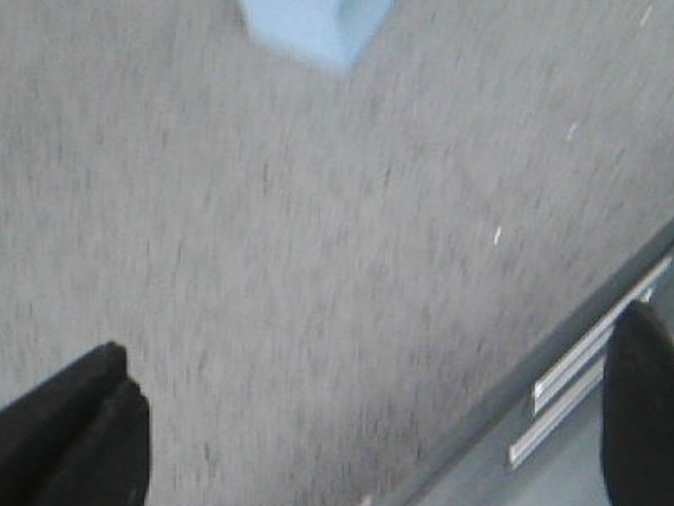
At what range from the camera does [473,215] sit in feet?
1.291

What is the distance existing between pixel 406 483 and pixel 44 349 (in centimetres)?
17.5

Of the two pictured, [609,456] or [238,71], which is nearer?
[609,456]

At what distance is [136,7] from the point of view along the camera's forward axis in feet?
1.566

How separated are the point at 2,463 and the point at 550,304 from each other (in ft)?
1.038

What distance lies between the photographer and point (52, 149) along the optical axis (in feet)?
1.439

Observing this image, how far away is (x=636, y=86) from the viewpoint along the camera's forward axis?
415 mm

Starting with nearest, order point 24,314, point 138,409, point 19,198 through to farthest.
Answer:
point 138,409 < point 24,314 < point 19,198

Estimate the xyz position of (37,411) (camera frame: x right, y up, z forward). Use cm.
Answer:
(-3.1, -1.6, 9.0)

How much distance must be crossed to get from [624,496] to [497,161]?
31.3 centimetres

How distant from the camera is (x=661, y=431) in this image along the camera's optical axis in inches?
3.77

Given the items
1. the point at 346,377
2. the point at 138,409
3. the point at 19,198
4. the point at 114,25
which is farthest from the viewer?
the point at 114,25

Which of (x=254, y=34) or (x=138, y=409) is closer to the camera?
(x=138, y=409)

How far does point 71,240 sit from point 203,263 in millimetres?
68

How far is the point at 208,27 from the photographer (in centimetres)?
46.5

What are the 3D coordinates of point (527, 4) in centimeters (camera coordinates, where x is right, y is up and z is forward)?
(10.6, 13.8, 44.8)

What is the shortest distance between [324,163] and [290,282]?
0.218 ft

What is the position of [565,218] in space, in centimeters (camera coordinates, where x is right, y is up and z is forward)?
(10.9, 1.6, 38.7)

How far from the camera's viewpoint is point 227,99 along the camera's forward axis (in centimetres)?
44.0

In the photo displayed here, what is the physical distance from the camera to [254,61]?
45.0 cm

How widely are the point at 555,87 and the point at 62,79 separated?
0.266 m

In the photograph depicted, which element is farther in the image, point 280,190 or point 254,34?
point 254,34

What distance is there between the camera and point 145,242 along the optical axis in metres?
0.408
